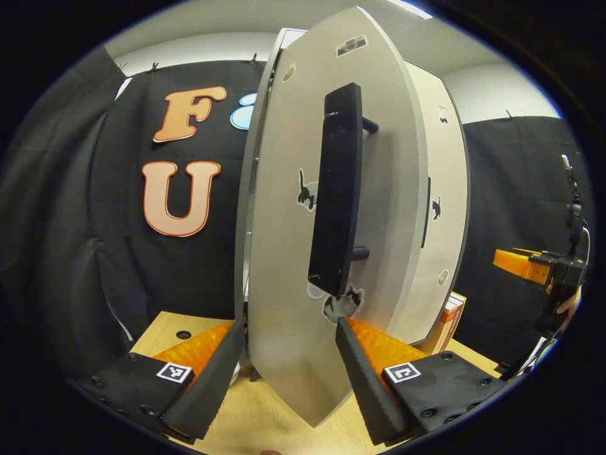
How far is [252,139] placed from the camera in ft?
0.964

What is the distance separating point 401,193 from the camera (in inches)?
4.47

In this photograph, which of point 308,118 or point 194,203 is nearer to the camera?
point 308,118

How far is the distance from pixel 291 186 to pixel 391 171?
0.409ft

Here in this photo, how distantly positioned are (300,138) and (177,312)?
87.0 cm

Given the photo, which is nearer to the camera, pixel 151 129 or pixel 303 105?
pixel 303 105

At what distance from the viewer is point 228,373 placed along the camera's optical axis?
0.283 ft

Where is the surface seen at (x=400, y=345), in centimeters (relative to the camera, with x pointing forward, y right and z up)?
(9.2, 6.0, -8.0)

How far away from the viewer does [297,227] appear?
0.692 ft

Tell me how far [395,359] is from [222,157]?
735 mm

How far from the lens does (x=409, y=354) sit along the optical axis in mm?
80

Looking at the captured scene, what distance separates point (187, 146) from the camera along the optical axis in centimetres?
58.7

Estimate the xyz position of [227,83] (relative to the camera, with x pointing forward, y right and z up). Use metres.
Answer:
(0.586, -0.301, 0.685)

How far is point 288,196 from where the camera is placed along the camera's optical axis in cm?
22.7

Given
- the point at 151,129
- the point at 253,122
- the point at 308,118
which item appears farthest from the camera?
the point at 151,129

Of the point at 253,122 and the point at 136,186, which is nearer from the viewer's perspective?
the point at 253,122

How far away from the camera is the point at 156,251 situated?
61.1 centimetres

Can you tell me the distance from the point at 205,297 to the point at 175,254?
0.748 ft

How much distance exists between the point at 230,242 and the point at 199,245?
117mm

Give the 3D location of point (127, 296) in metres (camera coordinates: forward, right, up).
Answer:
(0.546, -0.717, -0.325)

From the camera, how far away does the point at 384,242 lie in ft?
0.408

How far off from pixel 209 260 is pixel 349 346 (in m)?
0.677

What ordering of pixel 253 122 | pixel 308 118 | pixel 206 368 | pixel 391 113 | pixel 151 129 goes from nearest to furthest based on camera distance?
pixel 206 368, pixel 391 113, pixel 308 118, pixel 253 122, pixel 151 129
